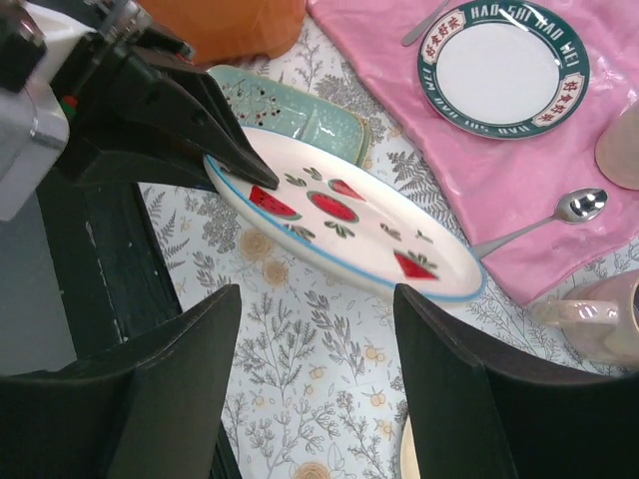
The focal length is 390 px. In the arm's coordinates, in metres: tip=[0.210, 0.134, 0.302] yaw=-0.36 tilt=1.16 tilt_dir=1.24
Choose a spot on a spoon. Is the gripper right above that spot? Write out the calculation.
Spoon: at (577, 207)
Where the gripper would land: (337, 336)
Offset right in the image ≈ 0.264 m
Offset up in the image ≈ 0.134 m
Image right, in the arm's axes = (cos(yaw), sin(yaw)) = (cos(-0.36), sin(-0.36)) = (0.936, -0.352)
Image up, in the arm's axes = (-sin(yaw), cos(yaw)) = (0.352, 0.936)
Move = offset right * image right + offset up * image up = 0.264 * (0.936, -0.352) + 0.134 * (0.352, 0.936) = (0.294, 0.032) m
New position = tip + move = (0.210, 0.134) + (0.294, 0.032) = (0.504, 0.166) m
Distance to move = sqrt(0.294^2 + 0.032^2) = 0.296 m
Lined up (within 0.02 m)? 0.296 >= 0.02, so no
